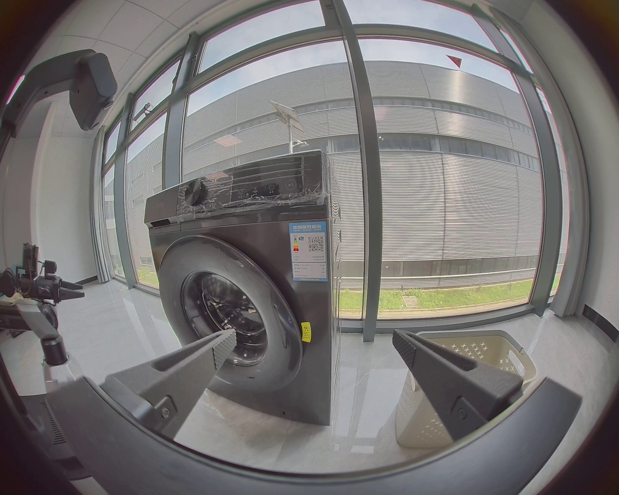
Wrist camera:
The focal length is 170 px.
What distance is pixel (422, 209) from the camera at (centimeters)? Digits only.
76.4
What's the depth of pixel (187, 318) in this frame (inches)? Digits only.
17.2
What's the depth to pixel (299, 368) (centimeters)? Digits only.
36.5
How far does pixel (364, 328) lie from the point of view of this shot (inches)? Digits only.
33.8
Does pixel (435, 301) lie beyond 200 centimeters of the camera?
no
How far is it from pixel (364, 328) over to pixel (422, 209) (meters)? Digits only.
0.716
